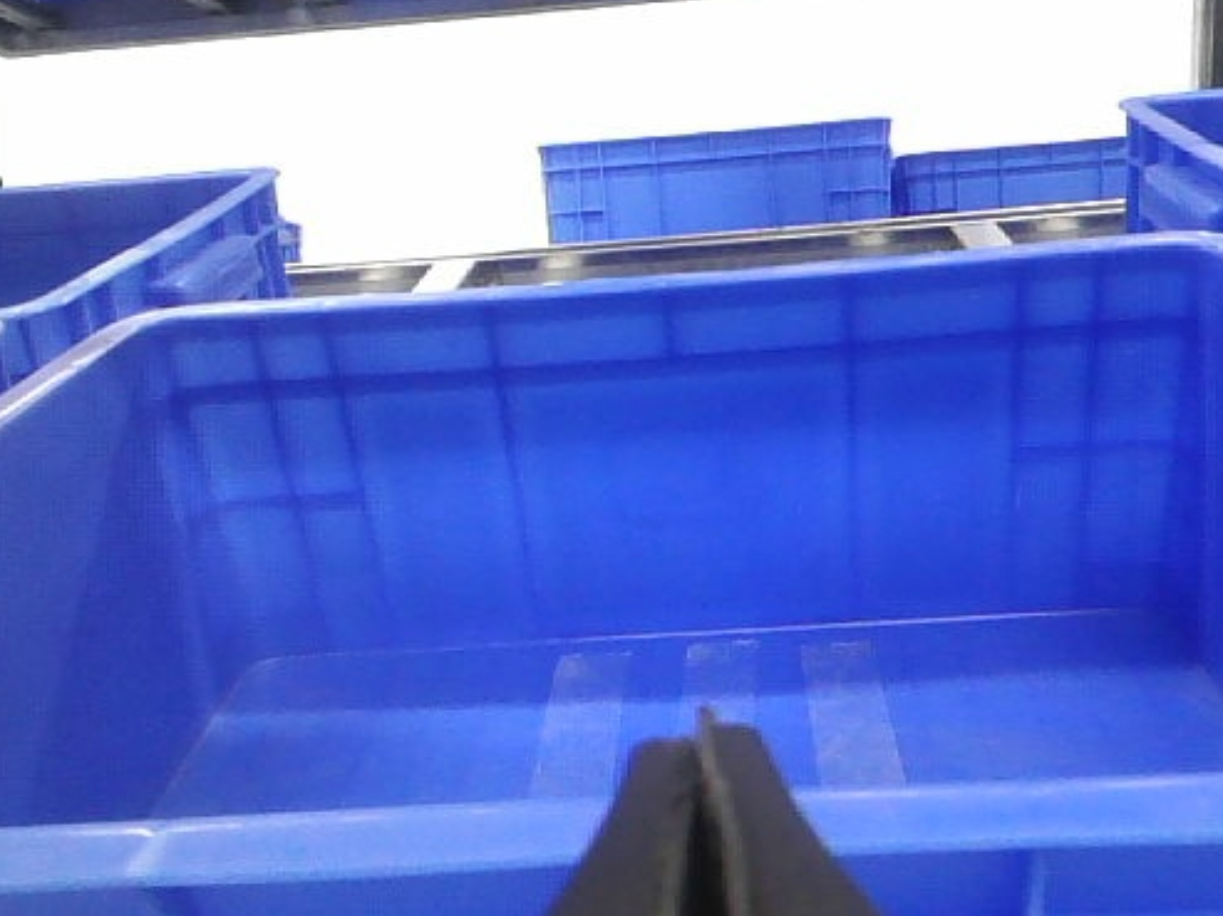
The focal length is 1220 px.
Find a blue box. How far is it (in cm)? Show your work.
Position in the image: (822, 172)
Edge pixels: (547, 195), (888, 167)
Size in pixels = √((888 − 547)² + (195 − 167)²) = 342 px
True size ≈ 41.6 cm
Distance from the camera = focal length × true size / size in pixels = 1220 × 41.6 / 342 = 148.4 cm
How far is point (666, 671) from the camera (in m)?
0.507
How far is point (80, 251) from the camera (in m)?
0.806
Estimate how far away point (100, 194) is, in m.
0.792
